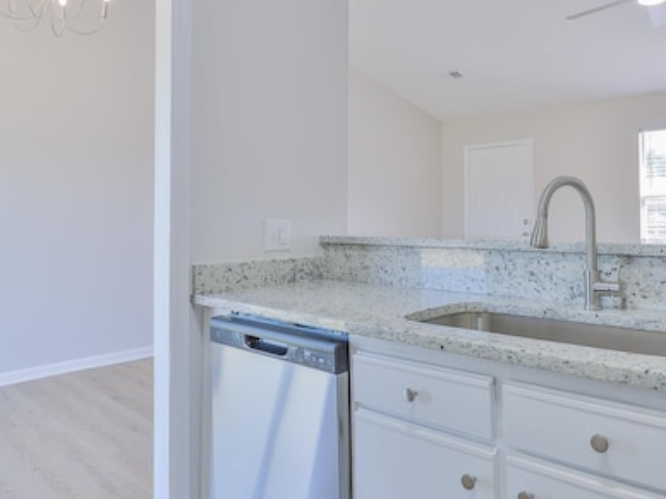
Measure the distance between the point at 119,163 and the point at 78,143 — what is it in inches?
12.9

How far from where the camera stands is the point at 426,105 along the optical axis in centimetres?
731

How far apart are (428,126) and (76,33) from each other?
4.80 meters

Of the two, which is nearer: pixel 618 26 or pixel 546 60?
pixel 618 26

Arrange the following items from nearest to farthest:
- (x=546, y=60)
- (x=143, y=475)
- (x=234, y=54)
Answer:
(x=234, y=54), (x=143, y=475), (x=546, y=60)

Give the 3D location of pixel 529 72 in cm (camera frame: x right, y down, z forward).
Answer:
(222, -199, 567)

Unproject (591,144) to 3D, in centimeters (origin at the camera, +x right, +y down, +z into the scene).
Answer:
(317, -128, 616)

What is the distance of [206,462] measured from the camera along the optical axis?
6.26 ft

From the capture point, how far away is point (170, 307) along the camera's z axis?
1.84m

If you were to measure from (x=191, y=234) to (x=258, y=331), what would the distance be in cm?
45

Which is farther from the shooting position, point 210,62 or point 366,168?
point 366,168

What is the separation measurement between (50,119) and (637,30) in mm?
4861

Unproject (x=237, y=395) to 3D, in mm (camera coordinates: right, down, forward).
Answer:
(-285, 444, 1742)

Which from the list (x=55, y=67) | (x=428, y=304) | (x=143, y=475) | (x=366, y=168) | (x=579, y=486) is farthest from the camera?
(x=366, y=168)

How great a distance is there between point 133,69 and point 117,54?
6.1 inches

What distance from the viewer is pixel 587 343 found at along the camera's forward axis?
1445 mm

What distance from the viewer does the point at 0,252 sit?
3949mm

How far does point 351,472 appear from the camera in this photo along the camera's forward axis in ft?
4.74

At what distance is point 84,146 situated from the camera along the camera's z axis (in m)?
4.26

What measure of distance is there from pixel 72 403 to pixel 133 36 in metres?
2.79

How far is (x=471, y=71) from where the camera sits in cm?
597

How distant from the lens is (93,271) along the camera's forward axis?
14.3 ft

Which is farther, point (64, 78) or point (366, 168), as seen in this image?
point (366, 168)
